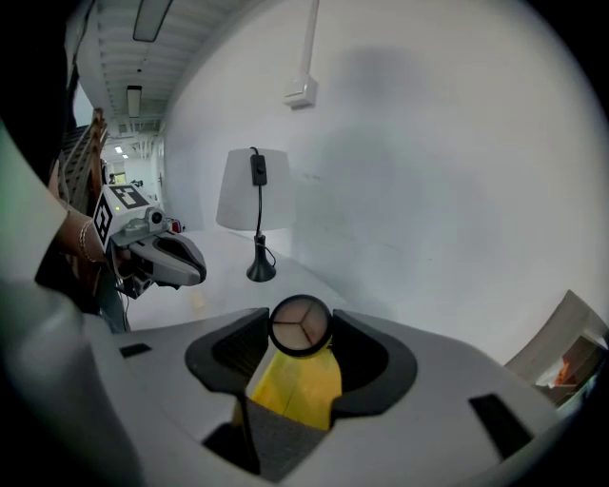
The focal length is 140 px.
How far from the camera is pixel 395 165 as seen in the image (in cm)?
28.3

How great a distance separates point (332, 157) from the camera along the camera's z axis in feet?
1.19

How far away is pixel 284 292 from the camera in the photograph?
1.339 feet

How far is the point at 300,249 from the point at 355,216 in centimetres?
23.5

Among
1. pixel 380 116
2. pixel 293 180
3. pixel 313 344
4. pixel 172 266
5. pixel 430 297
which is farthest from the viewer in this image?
pixel 293 180

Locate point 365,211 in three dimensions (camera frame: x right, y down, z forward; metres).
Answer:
(0.169, -0.078, 0.359)

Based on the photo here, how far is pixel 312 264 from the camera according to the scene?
51.2cm

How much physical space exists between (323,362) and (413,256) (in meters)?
0.33

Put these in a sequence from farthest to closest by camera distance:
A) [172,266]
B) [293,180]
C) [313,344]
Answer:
[293,180]
[172,266]
[313,344]

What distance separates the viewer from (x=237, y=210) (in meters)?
0.28

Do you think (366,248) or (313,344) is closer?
(313,344)

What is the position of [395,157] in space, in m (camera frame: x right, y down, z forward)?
(0.220, -0.198, 0.277)

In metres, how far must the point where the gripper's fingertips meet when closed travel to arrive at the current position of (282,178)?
0.27

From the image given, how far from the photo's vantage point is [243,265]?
49.7cm

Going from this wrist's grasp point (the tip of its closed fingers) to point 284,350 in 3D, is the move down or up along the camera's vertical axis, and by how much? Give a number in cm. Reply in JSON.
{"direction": "down", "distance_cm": 2.0}

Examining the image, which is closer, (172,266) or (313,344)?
(313,344)

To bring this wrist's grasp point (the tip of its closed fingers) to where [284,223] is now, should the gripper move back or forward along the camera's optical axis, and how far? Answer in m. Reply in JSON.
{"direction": "forward", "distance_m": 0.216}

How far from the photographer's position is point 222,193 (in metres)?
0.30

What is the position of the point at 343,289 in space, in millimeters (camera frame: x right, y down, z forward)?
(142, 166, 464)

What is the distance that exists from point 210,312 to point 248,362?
1.096 ft

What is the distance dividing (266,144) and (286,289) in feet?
1.71

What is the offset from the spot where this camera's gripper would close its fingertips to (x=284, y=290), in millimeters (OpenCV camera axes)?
(-45, 96, 308)

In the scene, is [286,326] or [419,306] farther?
[419,306]

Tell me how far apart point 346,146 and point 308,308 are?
39.4 cm

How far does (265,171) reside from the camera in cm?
25.9

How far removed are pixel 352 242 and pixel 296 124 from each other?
412 mm

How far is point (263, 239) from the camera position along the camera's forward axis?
0.42m
